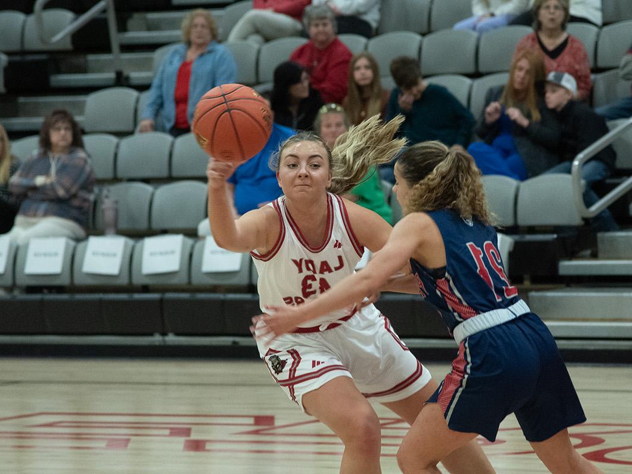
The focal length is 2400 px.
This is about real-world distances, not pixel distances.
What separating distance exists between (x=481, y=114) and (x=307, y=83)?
3.95 feet

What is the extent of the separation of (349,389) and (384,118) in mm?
9413

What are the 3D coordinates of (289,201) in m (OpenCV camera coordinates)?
(-0.07, -0.10, 6.65)

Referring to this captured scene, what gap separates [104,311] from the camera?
49.4 ft

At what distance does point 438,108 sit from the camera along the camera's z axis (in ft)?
50.1

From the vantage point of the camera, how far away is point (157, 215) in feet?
52.6

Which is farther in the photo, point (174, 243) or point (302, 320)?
point (174, 243)

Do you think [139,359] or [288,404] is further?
[139,359]

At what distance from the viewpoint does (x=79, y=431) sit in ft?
32.2

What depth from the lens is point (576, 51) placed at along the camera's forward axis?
15.2 m

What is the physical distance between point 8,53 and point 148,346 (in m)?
7.10

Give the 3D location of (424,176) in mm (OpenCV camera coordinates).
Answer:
(276, -153, 6100)

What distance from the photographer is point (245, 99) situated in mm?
7140

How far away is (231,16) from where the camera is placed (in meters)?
20.0

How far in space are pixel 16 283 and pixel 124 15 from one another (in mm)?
7080

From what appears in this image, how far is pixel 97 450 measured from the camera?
29.4ft

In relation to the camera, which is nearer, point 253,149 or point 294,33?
point 253,149

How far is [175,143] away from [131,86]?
3.25m

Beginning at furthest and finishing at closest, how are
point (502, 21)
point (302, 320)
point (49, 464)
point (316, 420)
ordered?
point (502, 21) > point (316, 420) > point (49, 464) > point (302, 320)

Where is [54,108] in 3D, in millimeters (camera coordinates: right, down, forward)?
(-2213, -1090, 20349)

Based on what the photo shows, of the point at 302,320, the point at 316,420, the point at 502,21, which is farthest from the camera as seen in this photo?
the point at 502,21

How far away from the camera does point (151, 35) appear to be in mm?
21231

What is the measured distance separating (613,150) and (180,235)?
2761 millimetres
